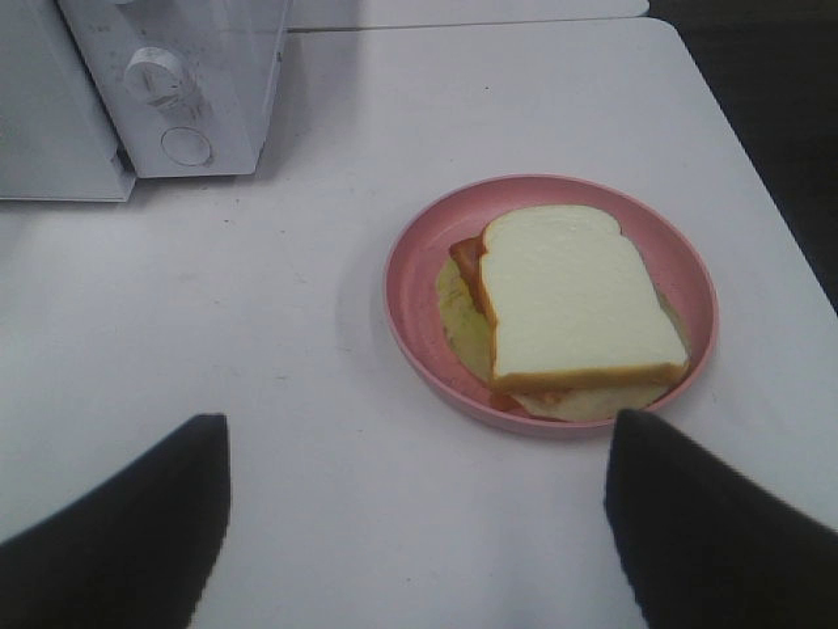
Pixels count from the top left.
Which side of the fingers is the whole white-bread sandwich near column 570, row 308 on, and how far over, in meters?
0.095 meters to the right
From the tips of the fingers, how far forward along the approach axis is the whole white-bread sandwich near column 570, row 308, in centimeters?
about 25.2 centimeters
